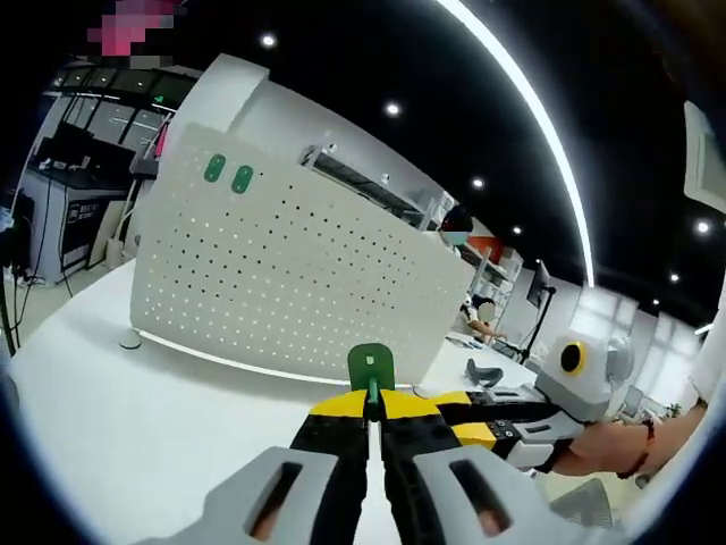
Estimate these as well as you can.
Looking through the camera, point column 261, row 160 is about 0.311 meters away.
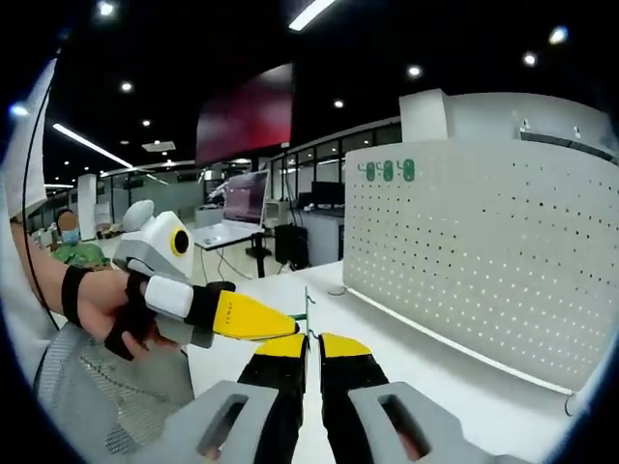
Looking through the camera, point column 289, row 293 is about 0.536 meters away.
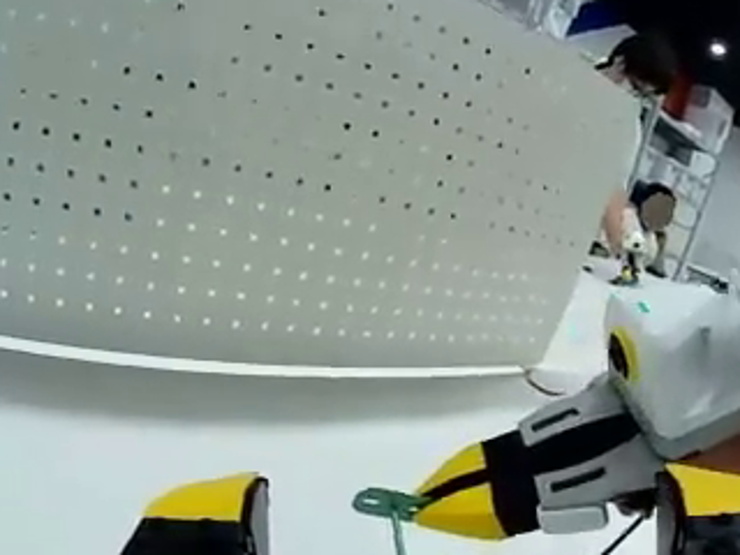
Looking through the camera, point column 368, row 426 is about 0.410 meters away.
